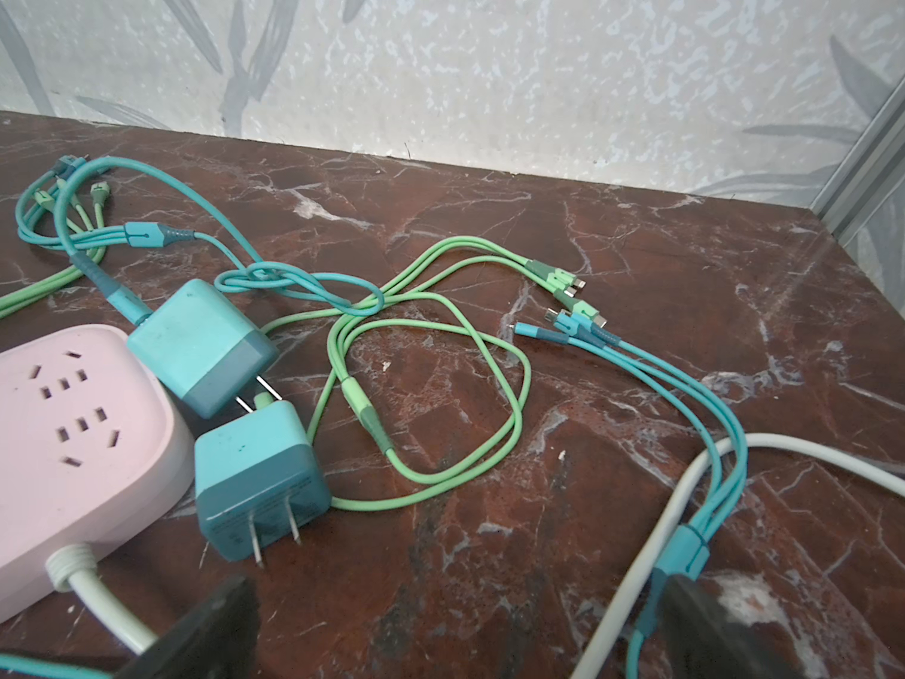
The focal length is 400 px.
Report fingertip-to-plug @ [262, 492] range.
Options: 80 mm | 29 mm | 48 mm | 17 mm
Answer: 80 mm
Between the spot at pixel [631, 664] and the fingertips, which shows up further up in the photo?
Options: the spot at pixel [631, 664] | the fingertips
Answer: the fingertips
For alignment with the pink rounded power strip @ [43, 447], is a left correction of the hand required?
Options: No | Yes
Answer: Yes
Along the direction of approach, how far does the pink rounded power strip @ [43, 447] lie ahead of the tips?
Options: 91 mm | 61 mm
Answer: 61 mm
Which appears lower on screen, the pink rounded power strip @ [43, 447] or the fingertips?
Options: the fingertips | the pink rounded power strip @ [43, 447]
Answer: the fingertips
